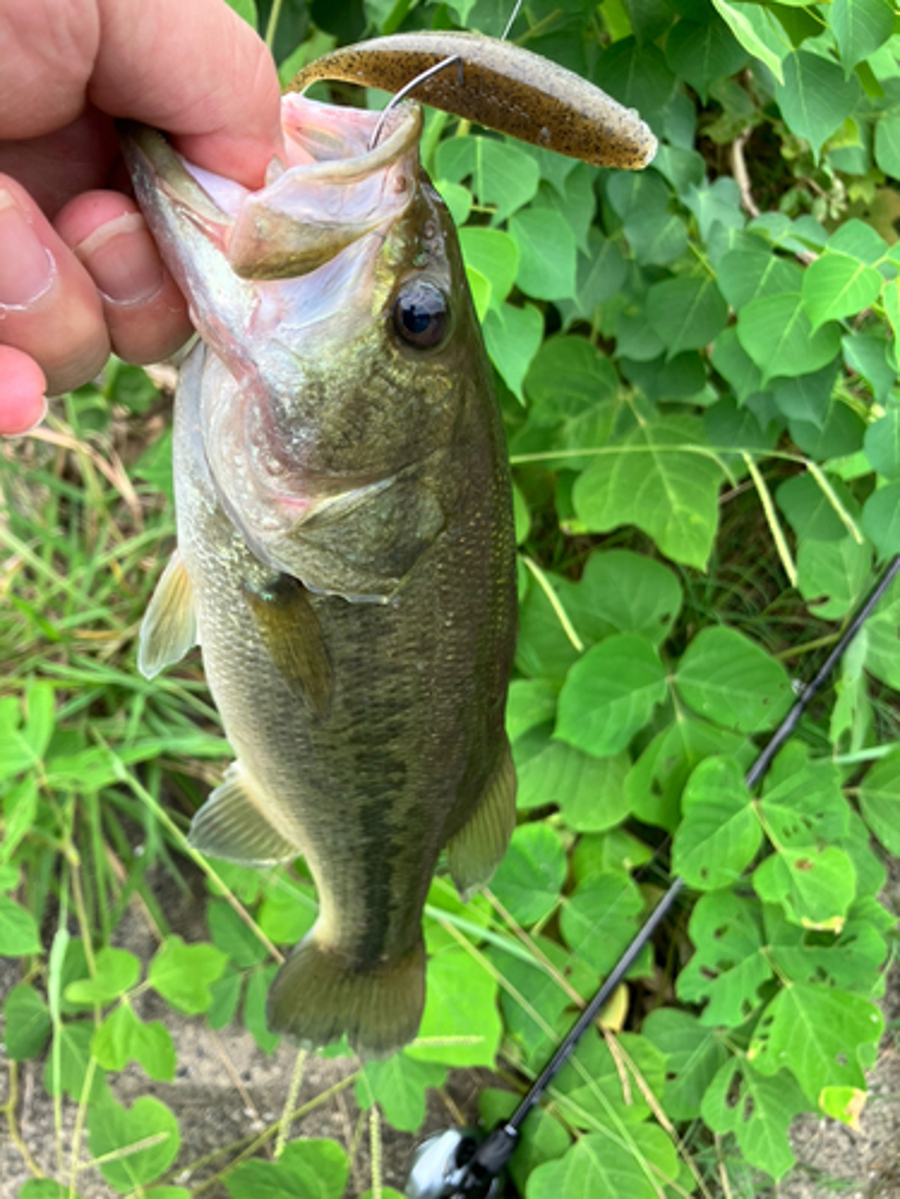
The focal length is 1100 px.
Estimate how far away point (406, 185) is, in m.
0.239
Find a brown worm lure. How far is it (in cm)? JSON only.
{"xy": [495, 92], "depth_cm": 23.3}
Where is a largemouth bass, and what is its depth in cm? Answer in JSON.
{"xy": [339, 545], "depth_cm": 27.2}
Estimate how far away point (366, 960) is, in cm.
37.3
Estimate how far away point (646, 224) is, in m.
0.395
